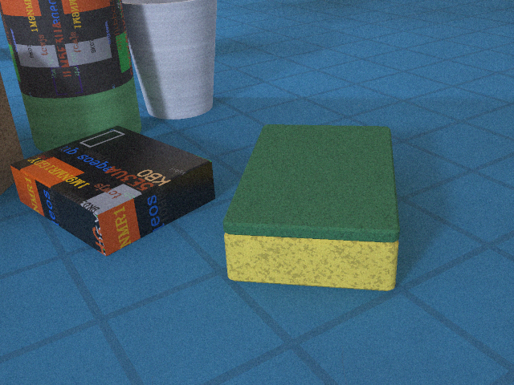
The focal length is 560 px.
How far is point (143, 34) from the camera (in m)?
0.392
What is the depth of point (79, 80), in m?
0.355
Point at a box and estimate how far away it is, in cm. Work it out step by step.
Position in the image: (114, 186)
Endpoints: (43, 215), (202, 157)
Size in pixels = √((202 - 43)² + (215 - 157)²) = 169 px
Actual size ≈ 9.0 cm
Distance = focal length × actual size / size in pixels = 560 × 9.0 / 169 = 29.8 cm
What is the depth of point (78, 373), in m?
0.204
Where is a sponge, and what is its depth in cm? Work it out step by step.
Position in the image: (316, 209)
Endpoints: (230, 205), (398, 208)
Size in pixels = √((398 - 230)² + (208 - 205)²) = 168 px
Actual size ≈ 7.1 cm
Distance = focal length × actual size / size in pixels = 560 × 7.1 / 168 = 23.7 cm
